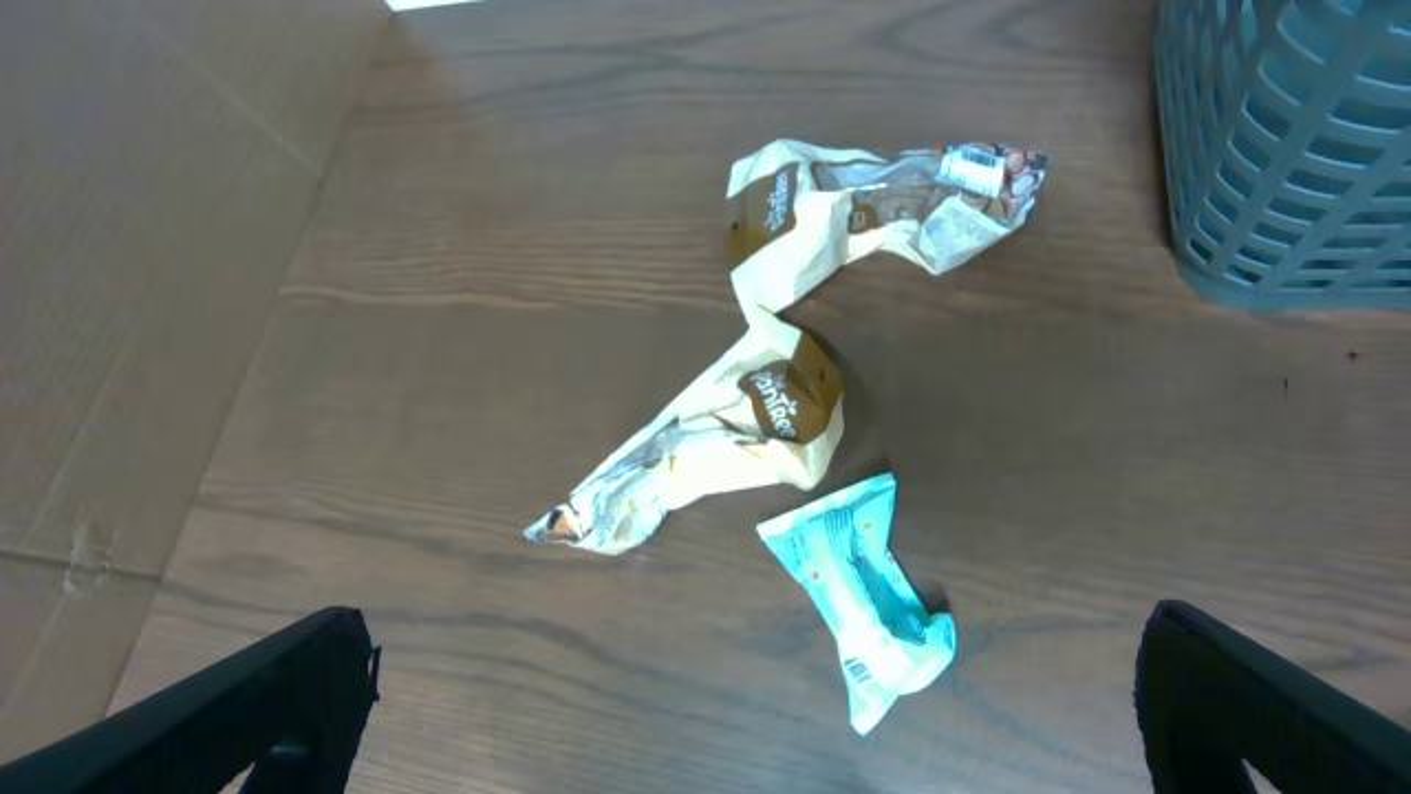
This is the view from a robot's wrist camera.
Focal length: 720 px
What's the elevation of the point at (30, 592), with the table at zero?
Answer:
3.3 in.
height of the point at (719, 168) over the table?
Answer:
0.0 in.
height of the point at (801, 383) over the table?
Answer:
1.3 in.
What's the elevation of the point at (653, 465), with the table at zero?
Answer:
2.3 in.
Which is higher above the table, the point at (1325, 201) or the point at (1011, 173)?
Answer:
The point at (1325, 201).
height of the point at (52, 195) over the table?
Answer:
6.9 in.
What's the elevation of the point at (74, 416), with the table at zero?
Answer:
4.2 in.
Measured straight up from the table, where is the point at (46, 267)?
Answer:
6.3 in.
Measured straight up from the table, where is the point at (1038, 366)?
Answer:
0.0 in.
